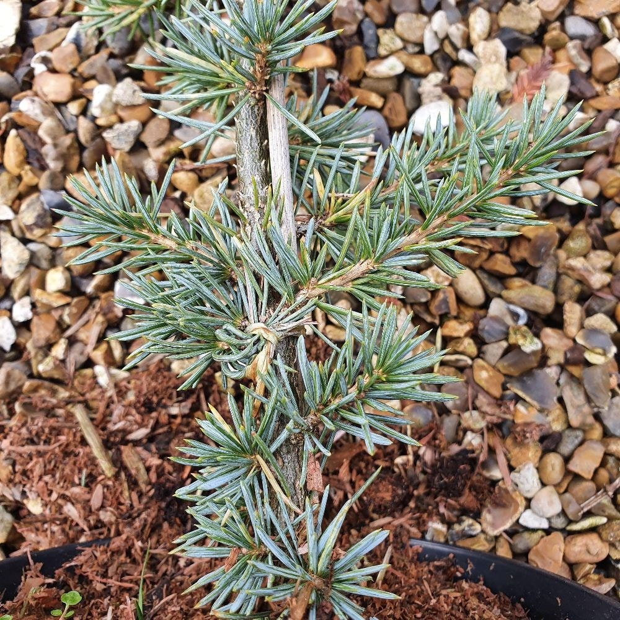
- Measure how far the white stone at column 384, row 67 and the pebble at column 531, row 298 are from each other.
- 14.3 cm
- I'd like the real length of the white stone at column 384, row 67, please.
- 2.1 cm
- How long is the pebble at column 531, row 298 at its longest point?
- 2.8 cm
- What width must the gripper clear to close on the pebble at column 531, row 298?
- 1.3 cm
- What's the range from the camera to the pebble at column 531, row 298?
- 42.4 cm
